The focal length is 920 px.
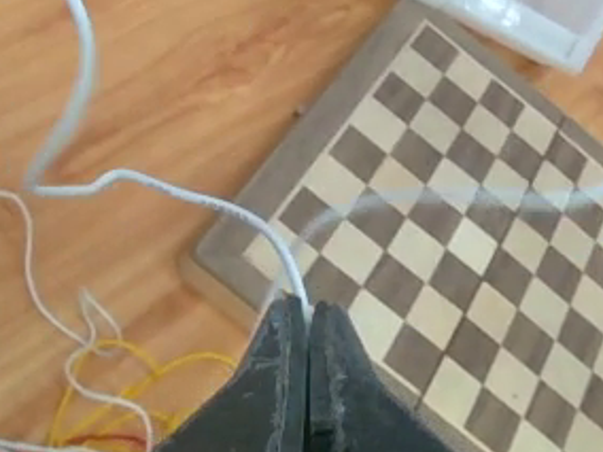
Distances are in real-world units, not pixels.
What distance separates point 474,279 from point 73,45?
0.884 ft

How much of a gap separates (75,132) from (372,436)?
1.429ft

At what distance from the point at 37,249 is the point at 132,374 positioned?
0.079 metres

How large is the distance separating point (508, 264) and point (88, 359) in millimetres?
261

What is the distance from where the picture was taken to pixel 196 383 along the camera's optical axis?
1.521 ft

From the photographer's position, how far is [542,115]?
643 mm

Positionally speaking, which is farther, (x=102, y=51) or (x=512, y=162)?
(x=512, y=162)

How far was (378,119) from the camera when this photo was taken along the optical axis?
0.569m

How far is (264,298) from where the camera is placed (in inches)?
18.71

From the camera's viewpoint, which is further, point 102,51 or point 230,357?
point 102,51

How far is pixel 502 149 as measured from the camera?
23.91 inches

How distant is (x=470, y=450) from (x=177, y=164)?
22.4 centimetres

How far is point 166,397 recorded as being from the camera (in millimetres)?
453

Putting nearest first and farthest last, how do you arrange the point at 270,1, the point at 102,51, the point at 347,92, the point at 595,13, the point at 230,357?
the point at 230,357, the point at 102,51, the point at 347,92, the point at 270,1, the point at 595,13

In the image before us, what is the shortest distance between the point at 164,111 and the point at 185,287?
0.111 metres

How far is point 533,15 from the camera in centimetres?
65.8

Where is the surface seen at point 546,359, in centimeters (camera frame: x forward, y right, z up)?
(54.0, 14.4, -7.9)

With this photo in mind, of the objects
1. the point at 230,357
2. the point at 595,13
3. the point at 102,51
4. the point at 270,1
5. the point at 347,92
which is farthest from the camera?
the point at 595,13

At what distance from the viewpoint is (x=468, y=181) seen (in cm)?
57.9

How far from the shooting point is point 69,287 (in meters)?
0.458

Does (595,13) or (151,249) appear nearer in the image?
(151,249)

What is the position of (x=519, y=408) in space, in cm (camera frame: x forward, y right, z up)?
(51.4, 12.2, -10.2)

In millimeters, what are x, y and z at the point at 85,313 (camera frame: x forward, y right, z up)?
(454, -106, -43)
